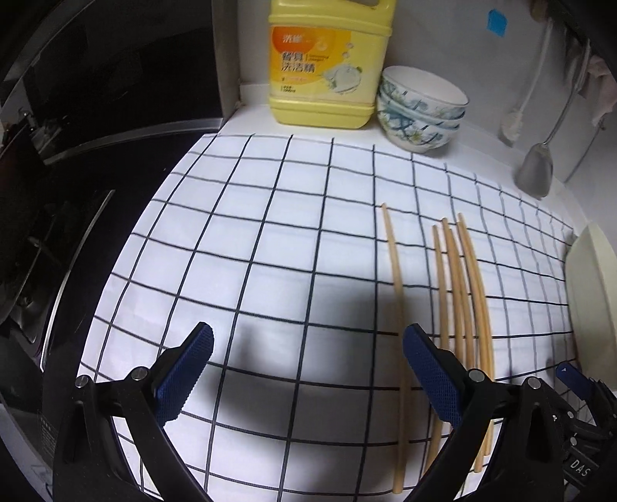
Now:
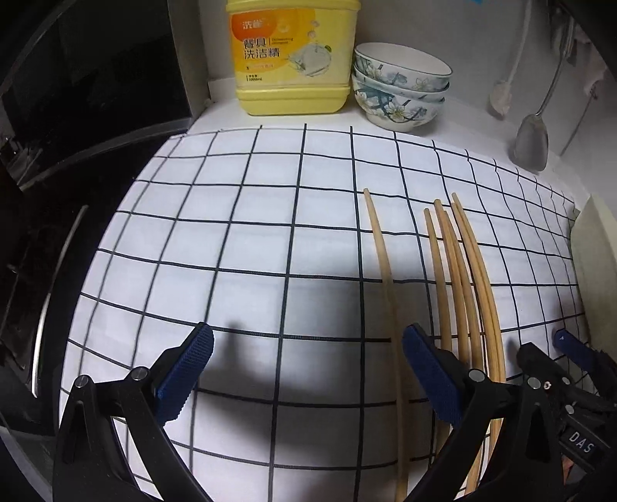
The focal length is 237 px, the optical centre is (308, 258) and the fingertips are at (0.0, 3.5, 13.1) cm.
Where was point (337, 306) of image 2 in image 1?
[355, 302]
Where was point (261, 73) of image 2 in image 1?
[295, 85]
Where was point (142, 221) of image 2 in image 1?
[177, 211]
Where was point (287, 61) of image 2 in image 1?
[320, 77]
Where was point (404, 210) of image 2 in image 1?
[415, 225]
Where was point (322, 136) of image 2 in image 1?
[347, 151]
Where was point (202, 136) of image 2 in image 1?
[236, 138]
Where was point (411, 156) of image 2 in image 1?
[425, 176]
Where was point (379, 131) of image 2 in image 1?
[397, 150]
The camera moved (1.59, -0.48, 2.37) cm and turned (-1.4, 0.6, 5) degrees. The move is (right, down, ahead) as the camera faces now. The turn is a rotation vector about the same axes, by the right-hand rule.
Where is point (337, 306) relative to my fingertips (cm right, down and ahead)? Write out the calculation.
Match in image 1: (355, 302)
Lens distortion: small
With the camera's turn undone = (355, 302) rotated by (1.4, -0.6, -5) degrees = (356, 292)
Disparity in x = 356 − 337 = 19 px
Pixels from centre = 356 − 308 = 48 px
Depth = (focal length × move right − pixels from centre × move ahead) ÷ disparity = (237 × 1.59 − 48 × 2.37) ÷ 19 = (376.83 − 113.76) ÷ 19 = 263.07 ÷ 19 = 13.8 cm
Right of the camera = (x − centre x) × depth ÷ focal length = (337 − 308) × 13.8 ÷ 237 = 1.7 cm
Down from the camera = (y − centre y) × depth ÷ focal length = (306 − 258) × 13.8 ÷ 237 = 2.8 cm
From the fingertips = (right, down, depth) − fingertips = (1.7, 2.8, 13.8) − (0.0, 3.5, 13.1) = (1.7, -0.7, 0.7) cm
Between the fingers? maybe
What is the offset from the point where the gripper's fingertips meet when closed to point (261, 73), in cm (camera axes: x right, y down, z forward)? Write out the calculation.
Match in image 1: (295, 85)
Lens distortion: too large to triangulate
Depth ≈ 19.8 cm
Right of the camera ≈ -5.2 cm
Down from the camera ≈ -20.3 cm
From the fingertips = (right, down, depth) − fingertips = (-5.2, -20.3, 19.8) − (0.0, 3.5, 13.1) = (-5.2, -23.8, 6.7) cm
Between the fingers? no
